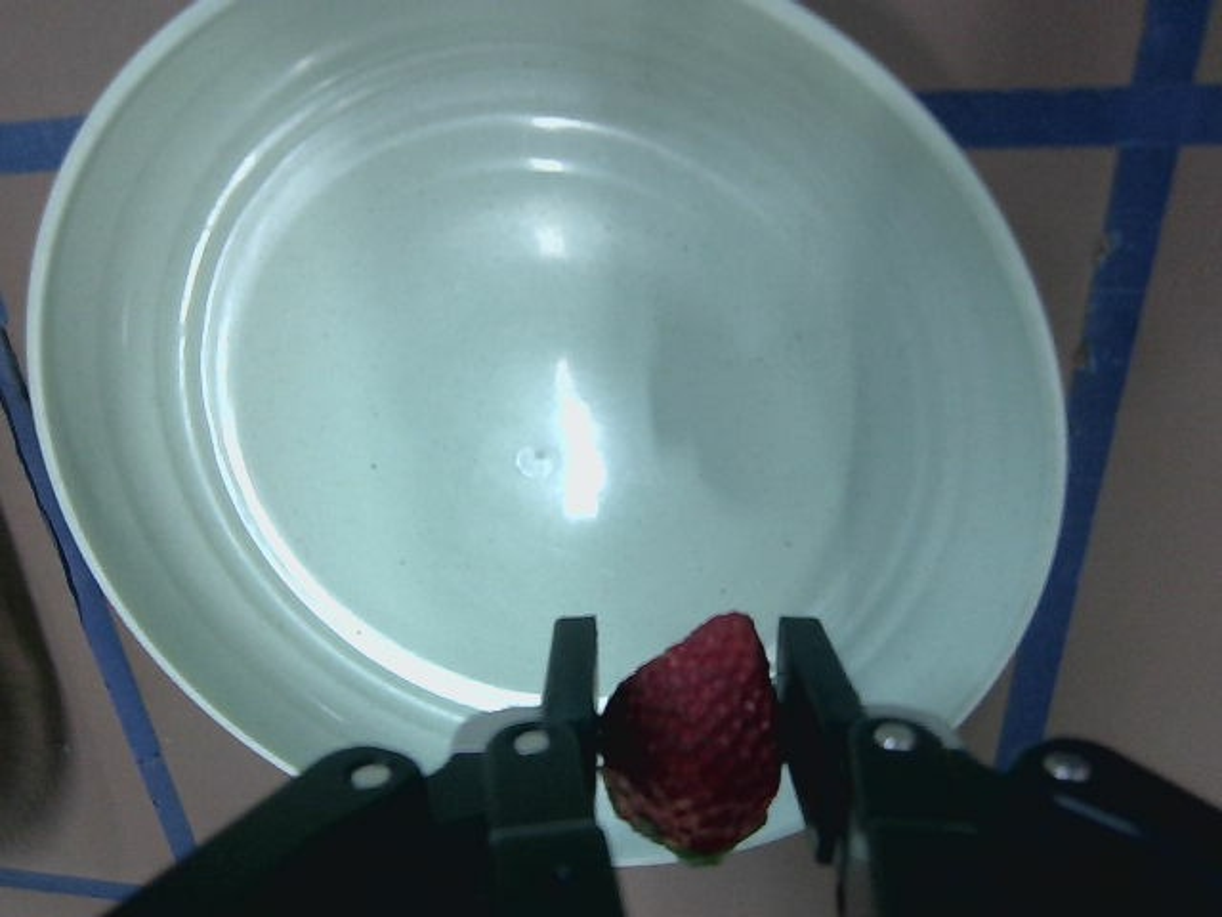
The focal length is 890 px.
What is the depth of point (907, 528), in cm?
18.0
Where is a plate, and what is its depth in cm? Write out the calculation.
Location: (461, 323)
Endpoints: (33, 389), (1057, 374)
Span in pixels = √((1057 - 33)² + (389 - 374)²) = 1024 px
Real span ≈ 18.8 cm
Depth = focal length × real span / span in pixels = 890 × 18.8 / 1024 = 16.3 cm
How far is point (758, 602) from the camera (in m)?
0.199
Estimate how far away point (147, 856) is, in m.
0.284
